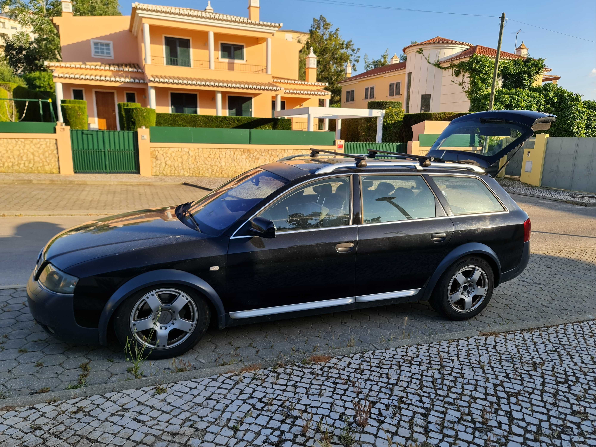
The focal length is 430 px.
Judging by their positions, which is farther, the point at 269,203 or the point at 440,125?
the point at 440,125

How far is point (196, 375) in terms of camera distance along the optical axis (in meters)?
3.45

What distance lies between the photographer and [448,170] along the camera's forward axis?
4.98m

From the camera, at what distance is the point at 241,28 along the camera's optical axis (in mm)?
27094

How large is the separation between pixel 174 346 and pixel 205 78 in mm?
25929

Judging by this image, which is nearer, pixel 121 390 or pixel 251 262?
pixel 121 390

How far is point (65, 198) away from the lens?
40.3 ft

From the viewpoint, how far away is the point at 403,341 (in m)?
4.15

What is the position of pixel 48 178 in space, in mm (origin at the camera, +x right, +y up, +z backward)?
(-8730, 1560, -15148)

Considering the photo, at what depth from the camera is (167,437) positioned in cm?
275

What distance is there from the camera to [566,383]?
354 centimetres

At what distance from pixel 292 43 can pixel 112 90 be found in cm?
1324

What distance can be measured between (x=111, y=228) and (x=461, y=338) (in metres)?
3.67

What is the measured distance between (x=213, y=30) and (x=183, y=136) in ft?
40.4

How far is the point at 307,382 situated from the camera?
3.40m

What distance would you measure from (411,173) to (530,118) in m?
4.24

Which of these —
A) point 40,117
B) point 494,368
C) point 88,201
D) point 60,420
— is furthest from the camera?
point 40,117

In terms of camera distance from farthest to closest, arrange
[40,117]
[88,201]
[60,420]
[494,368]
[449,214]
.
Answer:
[40,117], [88,201], [449,214], [494,368], [60,420]

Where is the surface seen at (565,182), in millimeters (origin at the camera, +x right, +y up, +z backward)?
(11364, 1743, -18391)

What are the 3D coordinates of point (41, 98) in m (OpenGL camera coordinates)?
(-15.60, 7.64, -26.39)

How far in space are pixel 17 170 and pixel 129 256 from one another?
1551 centimetres

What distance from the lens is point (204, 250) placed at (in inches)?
151

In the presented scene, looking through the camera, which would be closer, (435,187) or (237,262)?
(237,262)
